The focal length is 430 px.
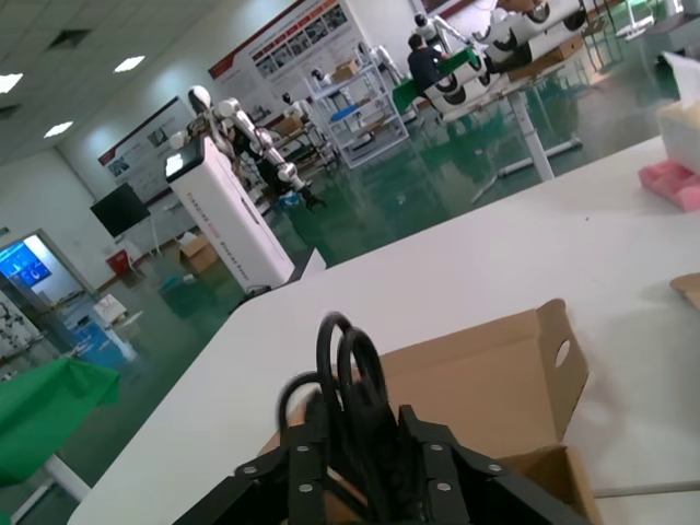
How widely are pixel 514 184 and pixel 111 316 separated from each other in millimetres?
5472

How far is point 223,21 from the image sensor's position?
23.114 feet

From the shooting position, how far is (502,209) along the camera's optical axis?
0.769m

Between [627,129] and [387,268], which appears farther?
[627,129]

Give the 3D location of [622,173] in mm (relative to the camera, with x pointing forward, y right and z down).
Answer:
(648, 414, -139)

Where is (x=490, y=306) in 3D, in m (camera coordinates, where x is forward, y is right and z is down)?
(0.541, 0.175, 0.053)

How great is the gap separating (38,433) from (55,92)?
7681 mm

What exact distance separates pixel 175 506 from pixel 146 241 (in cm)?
814.9

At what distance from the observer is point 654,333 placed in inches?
14.92

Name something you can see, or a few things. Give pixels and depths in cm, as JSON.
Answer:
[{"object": "wall posters", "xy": [287, 45], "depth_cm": 703.8}]

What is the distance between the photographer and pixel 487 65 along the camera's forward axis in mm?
1844

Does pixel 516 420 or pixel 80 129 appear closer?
pixel 516 420

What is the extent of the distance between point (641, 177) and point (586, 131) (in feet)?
8.837

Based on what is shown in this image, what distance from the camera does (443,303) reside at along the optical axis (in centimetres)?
60.9

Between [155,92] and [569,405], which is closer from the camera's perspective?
[569,405]

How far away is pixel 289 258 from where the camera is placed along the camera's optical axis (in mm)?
2811

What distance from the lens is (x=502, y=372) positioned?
418 millimetres

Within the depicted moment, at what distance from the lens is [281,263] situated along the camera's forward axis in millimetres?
2666
